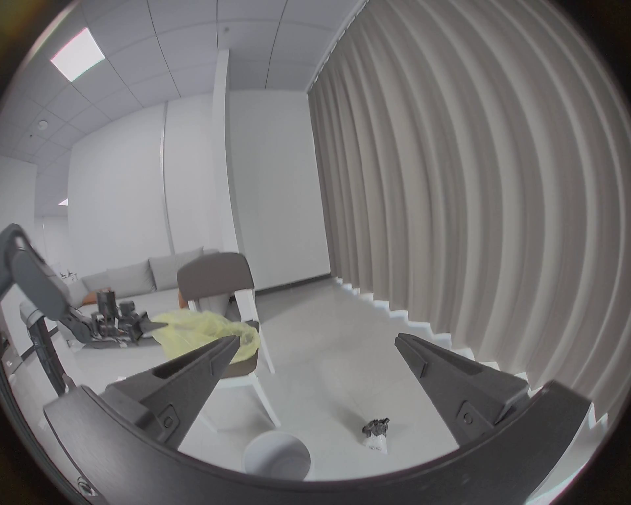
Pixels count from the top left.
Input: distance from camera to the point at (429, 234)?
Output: 40.4 in
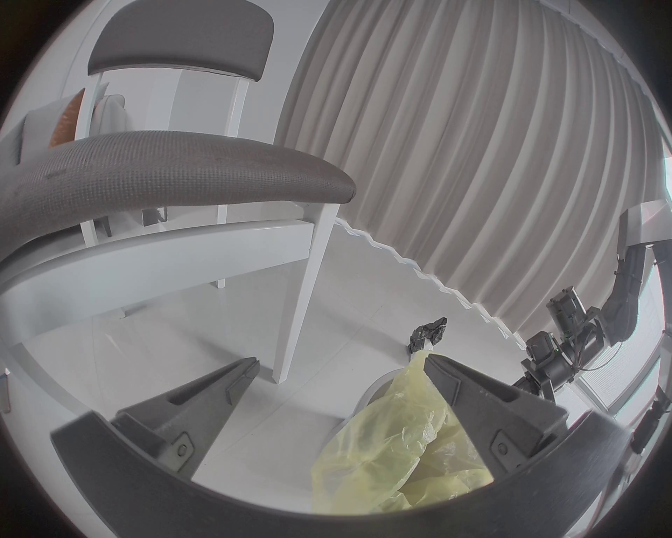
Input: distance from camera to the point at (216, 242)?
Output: 4.4 in
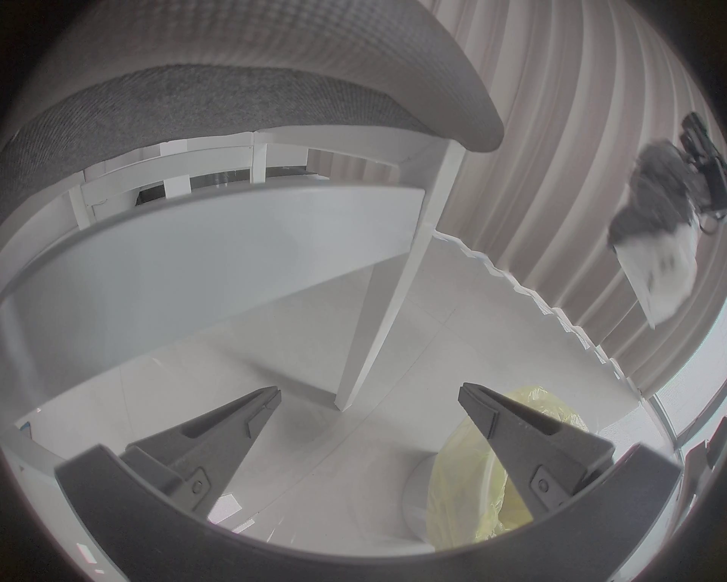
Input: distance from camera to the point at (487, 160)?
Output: 33.4 in
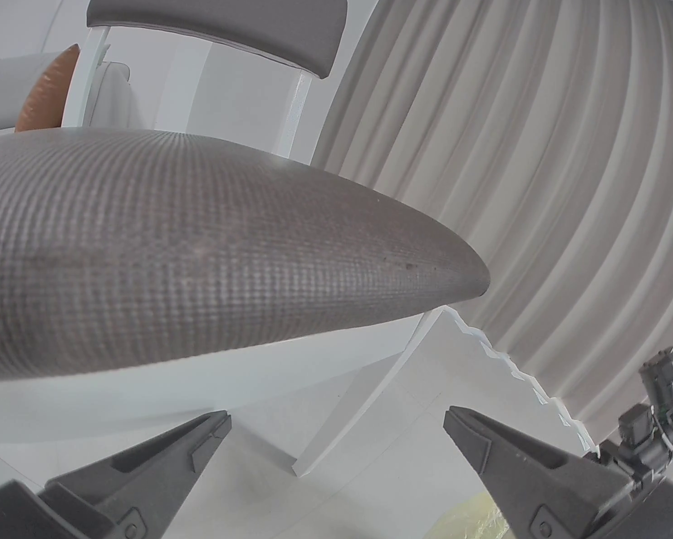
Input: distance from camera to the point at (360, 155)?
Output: 65.9 in
